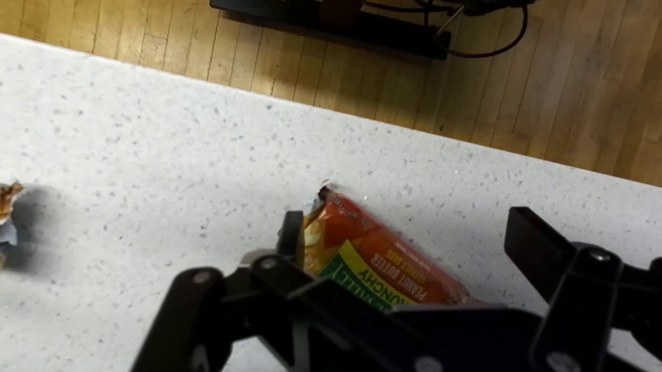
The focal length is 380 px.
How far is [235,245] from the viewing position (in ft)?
0.662

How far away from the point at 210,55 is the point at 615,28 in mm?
1175

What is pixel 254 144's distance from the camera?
0.196m

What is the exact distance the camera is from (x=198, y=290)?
0.101 meters

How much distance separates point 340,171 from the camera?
0.202m

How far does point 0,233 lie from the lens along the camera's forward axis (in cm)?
16.9

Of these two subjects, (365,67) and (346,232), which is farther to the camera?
(365,67)

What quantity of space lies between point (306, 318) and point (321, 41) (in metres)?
1.034

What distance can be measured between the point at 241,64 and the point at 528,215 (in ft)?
3.257

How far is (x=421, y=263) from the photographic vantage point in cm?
19.1

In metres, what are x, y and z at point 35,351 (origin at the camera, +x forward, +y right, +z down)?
(0.198, -0.157, 0.089)

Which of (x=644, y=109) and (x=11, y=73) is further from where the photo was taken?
(x=644, y=109)

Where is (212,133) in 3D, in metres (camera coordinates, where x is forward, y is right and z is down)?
(0.193, -0.062, -0.025)

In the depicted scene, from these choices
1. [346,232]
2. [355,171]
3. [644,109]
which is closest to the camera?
[346,232]

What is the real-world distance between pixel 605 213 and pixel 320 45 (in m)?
0.926

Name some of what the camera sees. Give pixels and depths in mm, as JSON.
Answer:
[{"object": "granola bar", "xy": [382, 253], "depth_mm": 184}]

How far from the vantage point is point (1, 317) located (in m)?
0.194

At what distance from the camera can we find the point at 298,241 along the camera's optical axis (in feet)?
0.433
